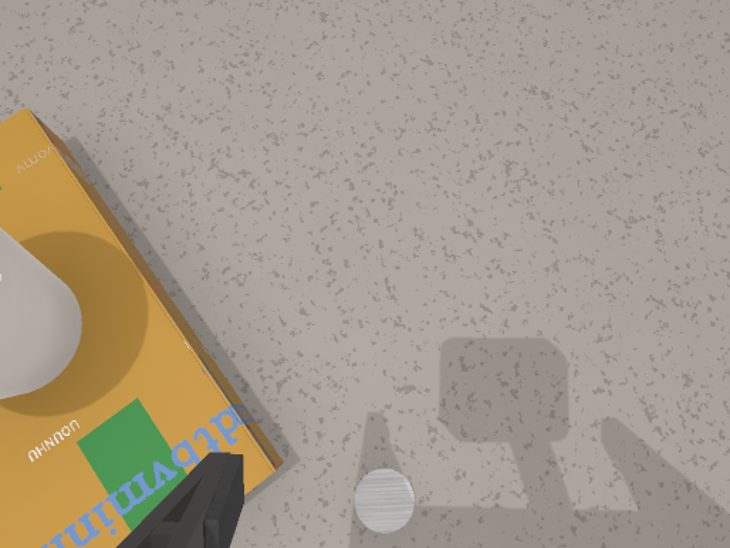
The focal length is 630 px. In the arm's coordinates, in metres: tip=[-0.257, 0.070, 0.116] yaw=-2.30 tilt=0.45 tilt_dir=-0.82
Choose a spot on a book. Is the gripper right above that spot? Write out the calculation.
Book: at (90, 419)
Spot straight below the gripper: (400, 438)
Gap right in the picture ≈ -0.115 m
Gap up in the picture ≈ 0.006 m
Picture right, in the arm's axes = (cos(yaw), sin(yaw)) = (cos(-2.30), sin(-2.30)) = (-0.666, -0.746)
Picture up, in the arm's axes = (-sin(yaw), cos(yaw)) = (0.746, -0.666)
Move = gap right × picture right + gap up × picture up = -0.115 × (-0.666, -0.746) + 0.006 × (0.746, -0.666) = (0.081, 0.082) m
Goal = tip + move = (-0.257, 0.070) + (0.081, 0.082) = (-0.176, 0.152) m
Length of the move = √(0.081² + 0.082²) = 0.115 m
Lined up (within 0.02 m)? 0.115 ≥ 0.02, so no
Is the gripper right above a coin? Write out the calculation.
Coin: at (384, 500)
Spot straight below the gripper: (400, 438)
Gap right in the picture ≈ -0.007 m
Gap up in the picture ≈ -0.024 m
Picture right, in the arm's axes = (cos(yaw), sin(yaw)) = (cos(-2.30), sin(-2.30)) = (-0.666, -0.746)
Picture up, in the arm's axes = (-sin(yaw), cos(yaw)) = (0.746, -0.666)
Move = gap right × picture right + gap up × picture up = -0.007 × (-0.666, -0.746) + (-0.024) × (0.746, -0.666) = (-0.013, 0.021) m
Goal = tip + move = (-0.257, 0.070) + (-0.013, 0.021) = (-0.270, 0.091) m
Length of the move = √((-0.013)² + 0.021²) = 0.025 m
Lined up (within 0.02 m)? 0.025 ≥ 0.02, so no
